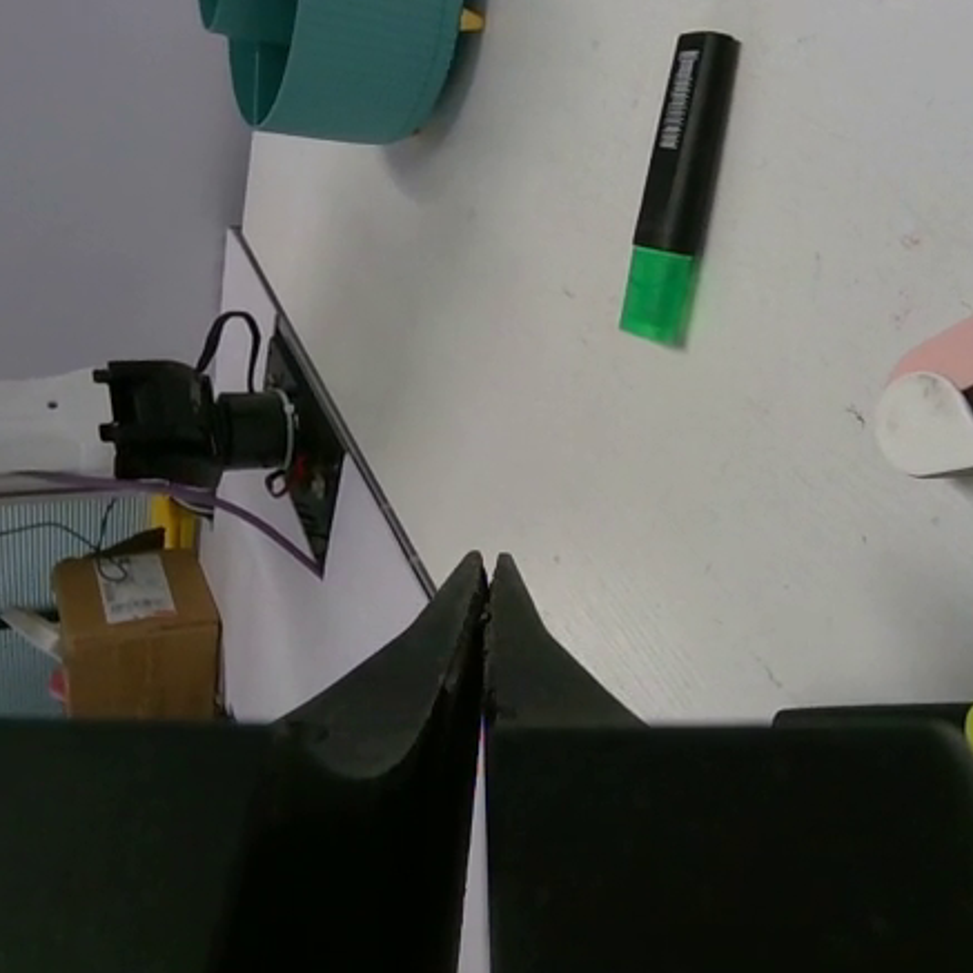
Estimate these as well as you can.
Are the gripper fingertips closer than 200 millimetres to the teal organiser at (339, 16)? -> No
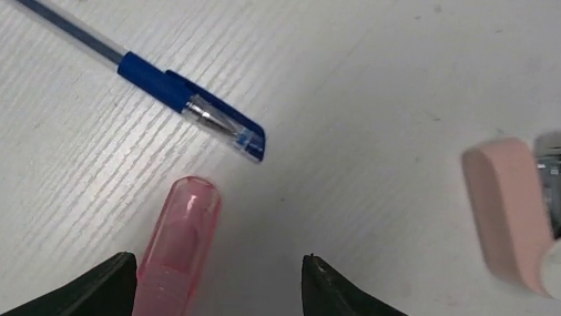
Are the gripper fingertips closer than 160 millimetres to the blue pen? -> Yes
